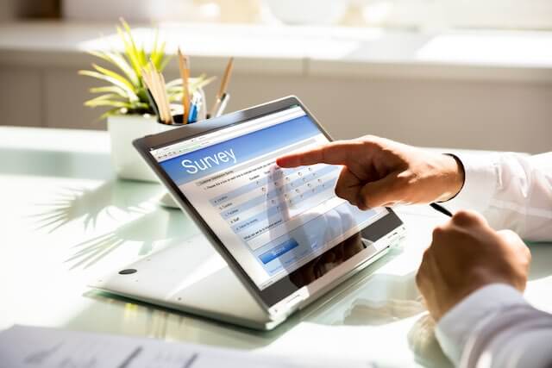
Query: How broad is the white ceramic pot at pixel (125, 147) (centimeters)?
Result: About 9.3 centimeters across.
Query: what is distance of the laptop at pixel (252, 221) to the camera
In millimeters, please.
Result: It's about 1203 millimeters away.
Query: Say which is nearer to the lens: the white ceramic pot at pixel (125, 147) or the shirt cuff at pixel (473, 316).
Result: The closer one is the shirt cuff.
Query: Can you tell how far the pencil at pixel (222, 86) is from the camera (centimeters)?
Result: I'd say 158.4 centimeters.
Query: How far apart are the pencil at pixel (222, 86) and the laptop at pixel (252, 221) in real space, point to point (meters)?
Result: Around 0.420 meters, point to point.
